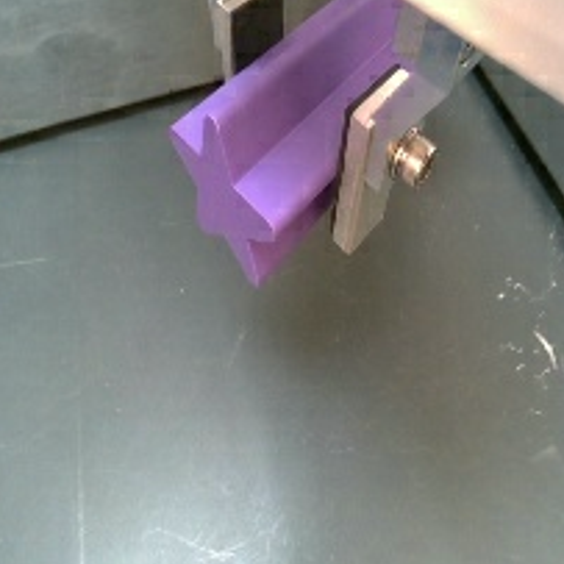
### What's the distance to point (179,476) from the camera position?
about 181mm

### distance from camera to point (234,40)?
about 135mm

### Tell me if point (243,357) is beyond 500mm from the camera. Reply YES or NO.
NO

### how far is point (243,357) from point (295,76) in real life
about 105mm

### Can you tell how far point (223,31) is from the camera?
about 136mm

